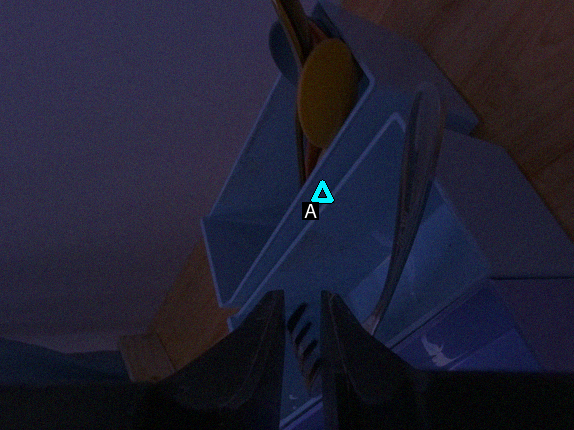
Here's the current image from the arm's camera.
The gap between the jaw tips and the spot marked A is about 9 centimeters.
